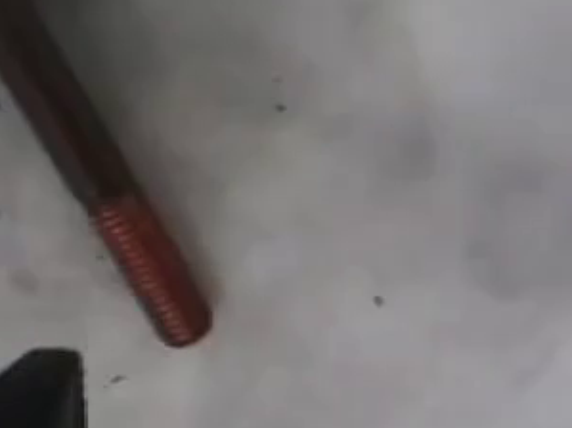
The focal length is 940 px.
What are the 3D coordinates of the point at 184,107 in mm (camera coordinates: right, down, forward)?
(-17, -18, 156)

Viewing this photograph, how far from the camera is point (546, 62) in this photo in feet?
0.539

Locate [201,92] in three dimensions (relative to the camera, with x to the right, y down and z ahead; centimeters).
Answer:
(-1.4, -2.0, 15.6)

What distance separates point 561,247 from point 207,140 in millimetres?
68

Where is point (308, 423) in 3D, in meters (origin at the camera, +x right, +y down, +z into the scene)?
(0.004, 0.037, 0.171)

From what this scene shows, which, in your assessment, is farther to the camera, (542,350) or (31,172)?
(542,350)

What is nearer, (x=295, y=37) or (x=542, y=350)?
(x=295, y=37)

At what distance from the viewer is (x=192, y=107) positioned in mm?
156

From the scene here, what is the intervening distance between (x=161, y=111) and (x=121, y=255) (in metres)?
0.024

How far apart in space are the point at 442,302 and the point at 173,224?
2.00 inches

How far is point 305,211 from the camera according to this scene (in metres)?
0.163

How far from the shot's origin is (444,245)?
168 millimetres

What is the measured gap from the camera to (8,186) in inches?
6.05

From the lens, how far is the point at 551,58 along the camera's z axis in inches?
6.48

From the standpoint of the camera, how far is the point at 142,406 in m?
0.165

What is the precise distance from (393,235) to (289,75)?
0.112 ft

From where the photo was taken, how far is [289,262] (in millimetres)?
164

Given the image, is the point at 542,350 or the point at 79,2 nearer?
the point at 79,2

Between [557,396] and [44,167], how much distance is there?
0.336 ft

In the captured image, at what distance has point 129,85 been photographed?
0.153 m

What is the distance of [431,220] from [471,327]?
2.2 centimetres
